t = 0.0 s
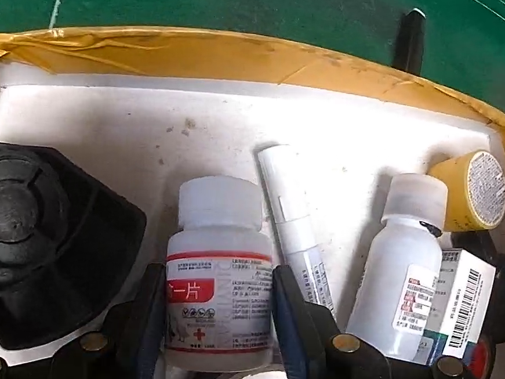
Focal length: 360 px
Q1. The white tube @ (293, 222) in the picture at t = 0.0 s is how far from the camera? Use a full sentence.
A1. Along the camera's viewing axis, the white tube @ (293, 222) in the picture at t = 0.0 s is 142mm out.

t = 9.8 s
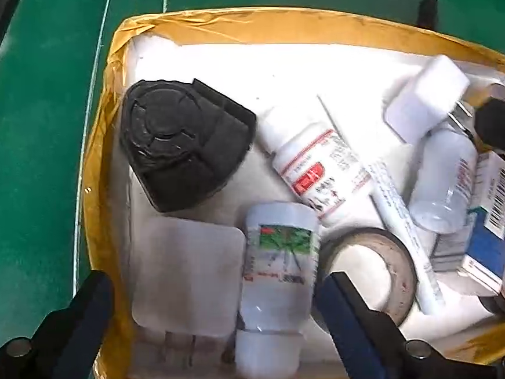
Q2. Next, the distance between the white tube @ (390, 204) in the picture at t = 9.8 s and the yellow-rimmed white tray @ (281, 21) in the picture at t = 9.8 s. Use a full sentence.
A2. The distance from the white tube @ (390, 204) in the picture at t = 9.8 s to the yellow-rimmed white tray @ (281, 21) in the picture at t = 9.8 s is 117mm.

